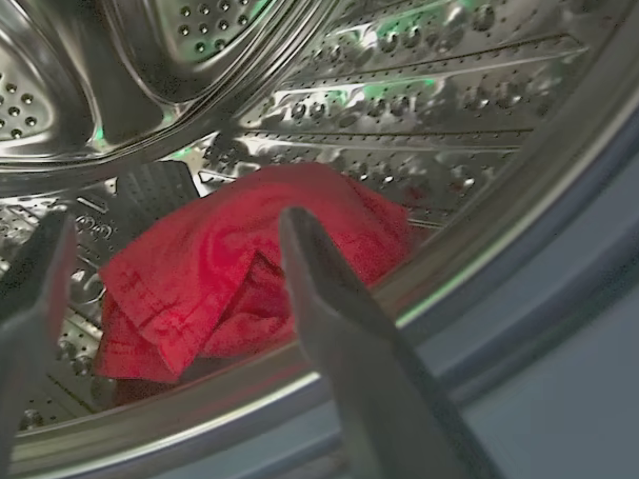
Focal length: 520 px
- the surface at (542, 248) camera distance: 17.9 centimeters.
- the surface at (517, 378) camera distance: 17.3 centimeters.
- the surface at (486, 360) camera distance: 18.1 centimeters.
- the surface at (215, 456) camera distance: 19.0 centimeters.
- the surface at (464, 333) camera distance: 18.7 centimeters.
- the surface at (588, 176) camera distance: 17.1 centimeters.
